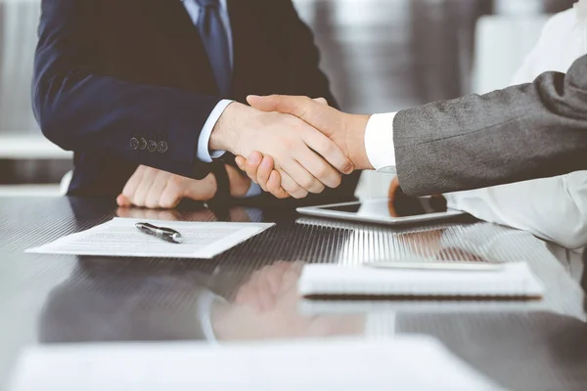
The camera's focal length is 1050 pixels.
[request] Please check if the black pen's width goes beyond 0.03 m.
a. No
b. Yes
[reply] a. No
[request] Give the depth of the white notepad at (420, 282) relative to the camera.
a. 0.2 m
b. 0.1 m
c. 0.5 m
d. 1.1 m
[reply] d. 1.1 m
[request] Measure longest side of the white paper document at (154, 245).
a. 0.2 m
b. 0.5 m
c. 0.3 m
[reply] c. 0.3 m
